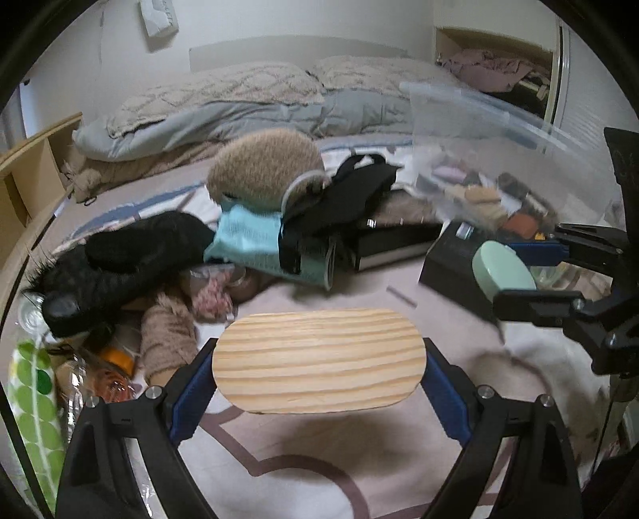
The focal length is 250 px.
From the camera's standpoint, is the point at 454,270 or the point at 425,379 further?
the point at 454,270

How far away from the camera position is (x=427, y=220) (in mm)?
248

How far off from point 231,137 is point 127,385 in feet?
2.078

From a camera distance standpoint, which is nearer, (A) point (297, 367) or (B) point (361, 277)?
(A) point (297, 367)

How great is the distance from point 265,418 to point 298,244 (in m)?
0.147

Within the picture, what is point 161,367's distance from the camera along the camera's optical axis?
0.152 metres

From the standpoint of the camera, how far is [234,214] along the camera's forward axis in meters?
0.256

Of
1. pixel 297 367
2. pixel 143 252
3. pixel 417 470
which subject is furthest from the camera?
pixel 143 252

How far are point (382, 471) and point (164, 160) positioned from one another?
2.567ft

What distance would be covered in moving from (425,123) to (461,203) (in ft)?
0.453

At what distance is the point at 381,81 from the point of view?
2.198 ft

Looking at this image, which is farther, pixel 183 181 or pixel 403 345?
pixel 183 181

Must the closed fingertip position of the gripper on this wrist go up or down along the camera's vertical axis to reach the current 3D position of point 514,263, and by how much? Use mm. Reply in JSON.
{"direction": "up", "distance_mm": 41}

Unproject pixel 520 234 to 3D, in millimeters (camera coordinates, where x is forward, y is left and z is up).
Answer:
(254, -284, 55)

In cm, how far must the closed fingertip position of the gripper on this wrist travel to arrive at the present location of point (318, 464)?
10.4

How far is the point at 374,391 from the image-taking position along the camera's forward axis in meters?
0.083

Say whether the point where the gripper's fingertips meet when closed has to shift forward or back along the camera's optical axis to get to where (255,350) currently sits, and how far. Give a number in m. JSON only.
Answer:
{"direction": "back", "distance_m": 0.037}

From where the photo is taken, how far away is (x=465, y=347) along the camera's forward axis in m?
0.196

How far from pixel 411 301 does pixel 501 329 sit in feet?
0.360

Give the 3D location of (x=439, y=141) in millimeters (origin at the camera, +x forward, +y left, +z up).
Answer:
(302, -188, 202)

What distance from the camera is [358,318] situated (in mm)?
102

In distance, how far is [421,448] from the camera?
13.9cm

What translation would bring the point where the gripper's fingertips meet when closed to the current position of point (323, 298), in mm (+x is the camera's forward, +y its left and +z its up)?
(120, -7, 9)

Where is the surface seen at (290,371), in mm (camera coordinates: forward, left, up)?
(88, 10, -37)

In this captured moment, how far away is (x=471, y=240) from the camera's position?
0.235 metres

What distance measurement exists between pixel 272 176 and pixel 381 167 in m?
0.142

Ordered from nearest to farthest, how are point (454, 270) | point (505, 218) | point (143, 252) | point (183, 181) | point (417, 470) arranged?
point (417, 470)
point (143, 252)
point (454, 270)
point (505, 218)
point (183, 181)
